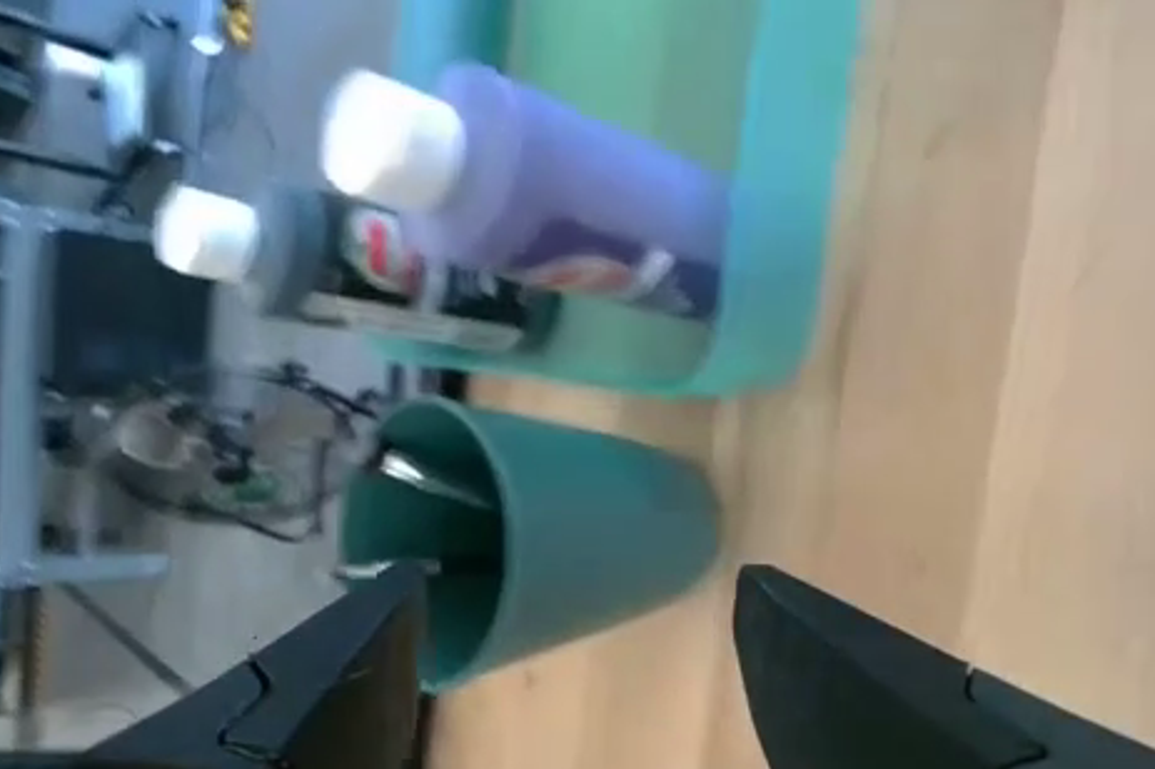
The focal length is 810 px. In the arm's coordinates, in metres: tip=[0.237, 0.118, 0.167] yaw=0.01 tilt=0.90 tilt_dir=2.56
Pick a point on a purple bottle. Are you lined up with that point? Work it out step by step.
Purple bottle: pixel (542, 198)
Where the gripper would land if lowered straight down: (991, 565)
Offset right in the image ≈ -0.059 m
Offset up in the image ≈ 0.092 m
Image right, in the arm's axes = (cos(yaw), sin(yaw)) = (cos(0.01), sin(0.01)) = (1.000, 0.010)
Image up, in the arm's axes = (-sin(yaw), cos(yaw)) = (-0.010, 1.000)
Move = offset right * image right + offset up * image up = -0.059 * (1.000, 0.010) + 0.092 * (-0.010, 1.000) = (-0.060, 0.091) m
New position = tip + move = (0.237, 0.118) + (-0.060, 0.091) = (0.177, 0.209) m
Length of the move = sqrt((-0.060)^2 + 0.091^2) = 0.109 m
Lined up (within 0.02 m)? 0.109 >= 0.02, so no
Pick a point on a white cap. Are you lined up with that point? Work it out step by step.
White cap: pixel (392, 138)
Where the gripper would land if lowered straight down: (991, 565)
Offset right in the image ≈ -0.071 m
Offset up in the image ≈ 0.099 m
Image right, in the arm's axes = (cos(yaw), sin(yaw)) = (cos(0.01), sin(0.01)) = (1.000, 0.010)
Image up, in the arm's axes = (-sin(yaw), cos(yaw)) = (-0.010, 1.000)
Move = offset right * image right + offset up * image up = -0.071 * (1.000, 0.010) + 0.099 * (-0.010, 1.000) = (-0.072, 0.098) m
New position = tip + move = (0.237, 0.118) + (-0.072, 0.098) = (0.165, 0.216) m
Length of the move = sqrt((-0.072)^2 + 0.098^2) = 0.122 m
Lined up (within 0.02 m)? 0.122 >= 0.02, so no
